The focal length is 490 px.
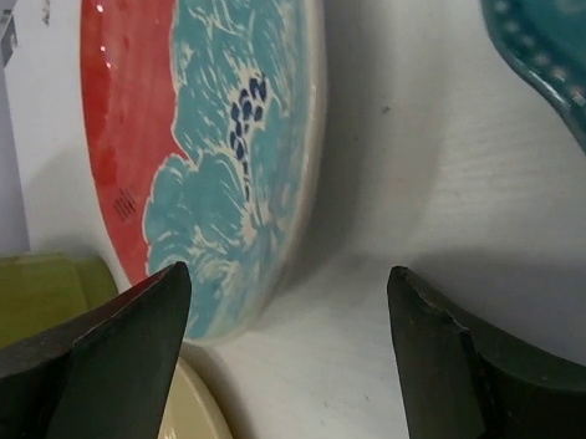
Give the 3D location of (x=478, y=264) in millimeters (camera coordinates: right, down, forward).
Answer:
(49, 12, 126)

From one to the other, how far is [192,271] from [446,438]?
157mm

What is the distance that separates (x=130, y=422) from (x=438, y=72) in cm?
11.3

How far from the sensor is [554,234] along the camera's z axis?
10.9 centimetres

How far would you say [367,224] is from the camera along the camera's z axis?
0.513 feet

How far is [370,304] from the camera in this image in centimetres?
15.9

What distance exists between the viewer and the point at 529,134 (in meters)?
0.111

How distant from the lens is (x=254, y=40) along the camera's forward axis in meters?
0.173

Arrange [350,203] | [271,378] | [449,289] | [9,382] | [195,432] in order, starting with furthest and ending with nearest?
[195,432] → [271,378] → [350,203] → [449,289] → [9,382]

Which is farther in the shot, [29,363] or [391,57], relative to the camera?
[391,57]

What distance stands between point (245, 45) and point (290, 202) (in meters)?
0.067

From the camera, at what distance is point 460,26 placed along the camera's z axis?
12.2cm

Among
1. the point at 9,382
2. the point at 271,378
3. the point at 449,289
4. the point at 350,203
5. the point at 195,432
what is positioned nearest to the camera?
the point at 9,382

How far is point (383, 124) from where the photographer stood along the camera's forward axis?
0.479 feet

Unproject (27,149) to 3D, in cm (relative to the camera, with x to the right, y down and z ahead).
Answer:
(-31.9, -8.4, 59.4)

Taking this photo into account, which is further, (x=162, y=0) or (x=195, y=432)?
(x=195, y=432)

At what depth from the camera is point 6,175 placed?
0.683 m

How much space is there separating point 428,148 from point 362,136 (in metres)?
0.026

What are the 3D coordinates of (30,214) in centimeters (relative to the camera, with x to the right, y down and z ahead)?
(-34.5, -0.6, 64.8)

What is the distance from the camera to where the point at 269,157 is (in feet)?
0.565

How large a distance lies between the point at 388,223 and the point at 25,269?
1.040 ft

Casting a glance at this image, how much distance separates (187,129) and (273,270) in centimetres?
9.8
